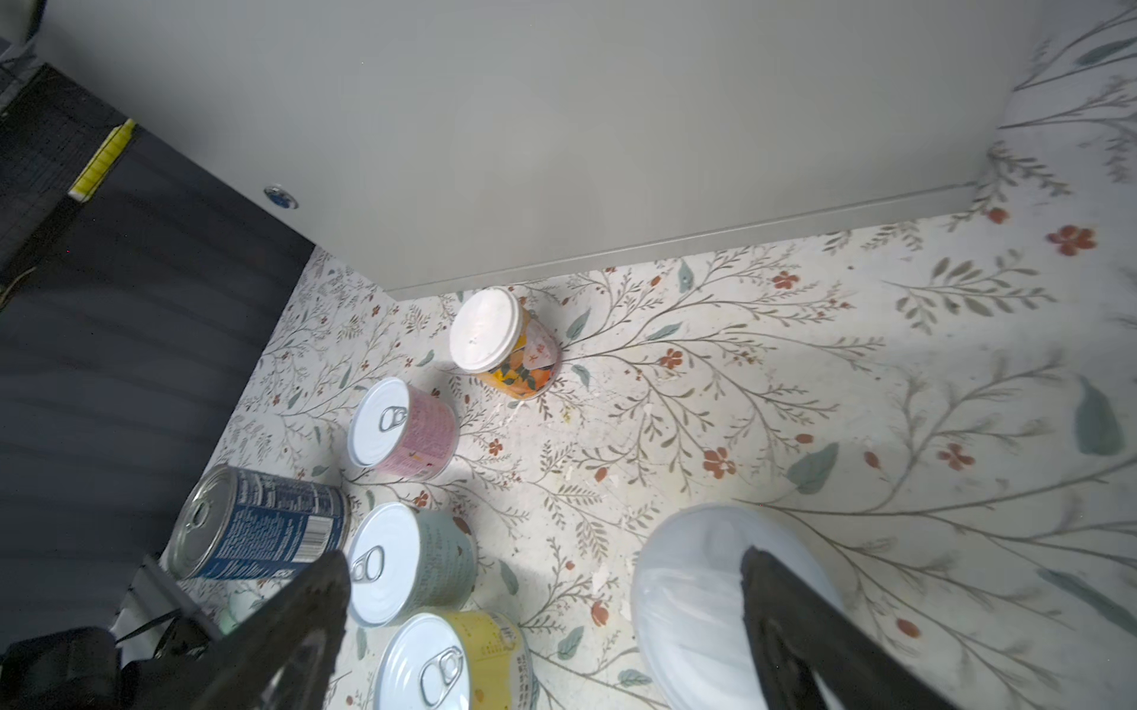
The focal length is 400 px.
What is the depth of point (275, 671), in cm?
7.0
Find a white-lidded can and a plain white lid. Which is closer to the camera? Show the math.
White-lidded can: at (456, 659), depth ≈ 22.4 cm
Plain white lid: at (487, 321), depth ≈ 30.2 cm
Comparison: 22.4 < 30.2
Answer: white-lidded can
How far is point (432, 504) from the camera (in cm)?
35.7
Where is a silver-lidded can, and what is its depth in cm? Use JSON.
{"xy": [258, 523], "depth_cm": 33.2}
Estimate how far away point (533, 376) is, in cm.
32.4
